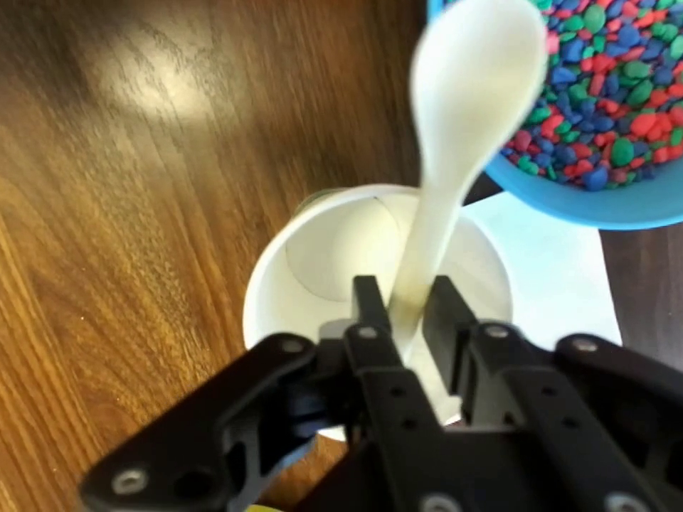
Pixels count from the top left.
Question: How far off is the spot at pixel (551, 244) from whoever took this picture? Round it. Use a full sentence.
Answer: The picture puts the spot at pixel (551, 244) at a depth of 30 centimetres.

Question: Please tell me the depth of the spot at pixel (386, 350) as seen from the camera. Round it. Use a full sentence.
Answer: From the look of it, the spot at pixel (386, 350) is 12 centimetres from the camera.

Question: Estimate the distance from the camera to the spot at pixel (593, 209). Round it. Use a full sentence.
Answer: The distance between the camera and the spot at pixel (593, 209) comes out to 23 centimetres.

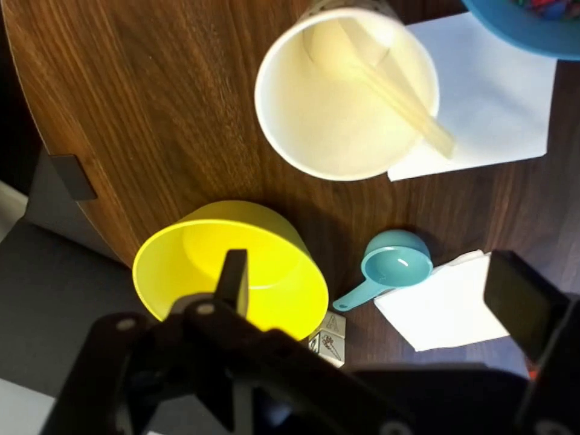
Question: How far off is the spot at pixel (298, 110) from whoever took this picture? Round it. Use a full sentence.
Answer: The picture puts the spot at pixel (298, 110) at a depth of 25 centimetres.

Question: Please tell me the depth of the round dark-wood worktop at (164, 121) as seen from the camera. Round it. Use a full sentence.
Answer: From the look of it, the round dark-wood worktop at (164, 121) is 37 centimetres from the camera.

Question: Estimate the distance from the camera to the white paper napkin at (515, 103). Round it. Use a full sentence.
Answer: The distance between the camera and the white paper napkin at (515, 103) comes out to 33 centimetres.

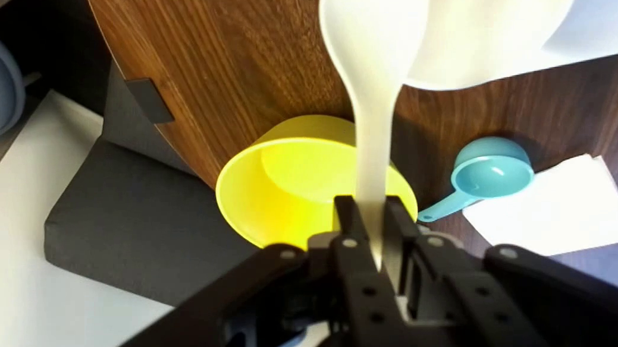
Question: How far off is the cup at (495, 172) from whoever took this picture? Round it. Use a full sentence.
Answer: The picture puts the cup at (495, 172) at a depth of 38 centimetres.

Question: Please tell me the depth of the spot at pixel (200, 218) as seen from the camera. Round it. Use a full sentence.
Answer: From the look of it, the spot at pixel (200, 218) is 146 centimetres from the camera.

Question: Estimate the distance from the camera to the spot at pixel (39, 99). Round it. Use a full sentence.
Answer: The distance between the camera and the spot at pixel (39, 99) comes out to 177 centimetres.

